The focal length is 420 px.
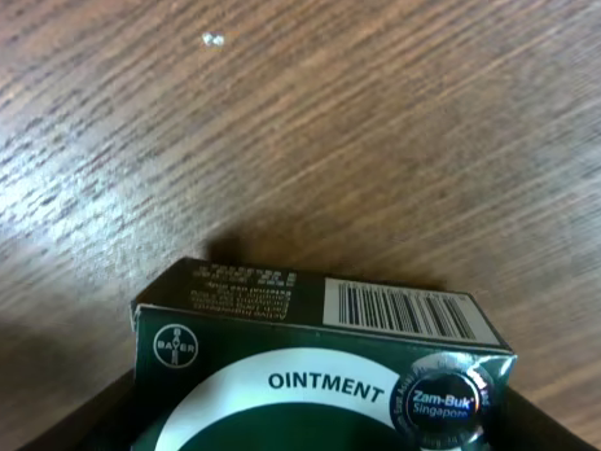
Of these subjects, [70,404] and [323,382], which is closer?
[323,382]

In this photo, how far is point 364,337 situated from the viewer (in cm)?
6.8

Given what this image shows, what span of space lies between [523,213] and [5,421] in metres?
0.150

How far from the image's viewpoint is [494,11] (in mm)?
78

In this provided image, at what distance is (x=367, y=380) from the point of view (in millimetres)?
69

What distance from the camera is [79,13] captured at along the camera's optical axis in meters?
0.087

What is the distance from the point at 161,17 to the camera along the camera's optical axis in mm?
85

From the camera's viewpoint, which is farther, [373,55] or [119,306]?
[119,306]

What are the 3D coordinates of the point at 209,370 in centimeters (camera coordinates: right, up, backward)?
(-1.5, -2.4, -7.0)

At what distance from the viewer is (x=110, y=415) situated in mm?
67

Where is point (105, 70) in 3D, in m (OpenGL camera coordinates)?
(-0.041, 0.033, -0.089)

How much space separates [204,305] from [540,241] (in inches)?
2.89

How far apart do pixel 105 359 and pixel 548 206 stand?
11.5 centimetres

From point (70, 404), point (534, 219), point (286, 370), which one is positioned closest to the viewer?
point (286, 370)

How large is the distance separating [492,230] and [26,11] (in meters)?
0.109

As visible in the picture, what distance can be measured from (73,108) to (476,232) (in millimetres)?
93

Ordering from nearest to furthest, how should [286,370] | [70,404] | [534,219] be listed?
[286,370], [534,219], [70,404]

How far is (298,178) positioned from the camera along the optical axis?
9.2 cm

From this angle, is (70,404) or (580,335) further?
(70,404)

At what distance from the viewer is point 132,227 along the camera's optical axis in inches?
3.91

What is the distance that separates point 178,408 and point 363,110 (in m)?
0.066

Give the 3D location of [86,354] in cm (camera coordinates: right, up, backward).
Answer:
(-5.7, -3.4, -11.3)

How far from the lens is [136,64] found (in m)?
0.088
